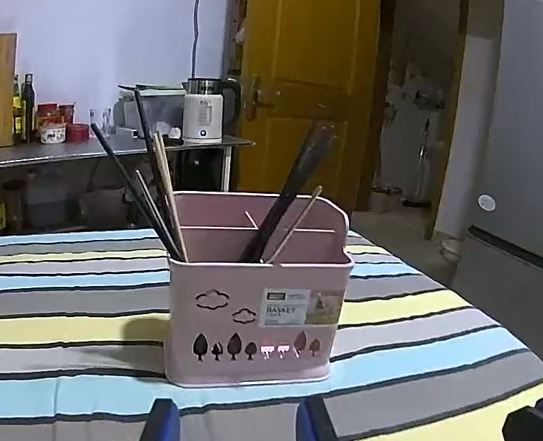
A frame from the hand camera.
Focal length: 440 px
The depth gap between the pink utensil basket at column 257, row 298 and the farther pixel column 89, row 165 is 131 cm.
From pixel column 411, row 78 to the pink utensil basket at column 257, row 298 it is 412 cm.
Seen from the camera, pixel column 486, row 14 lies further off than pixel column 485, row 357 by about 222 cm.
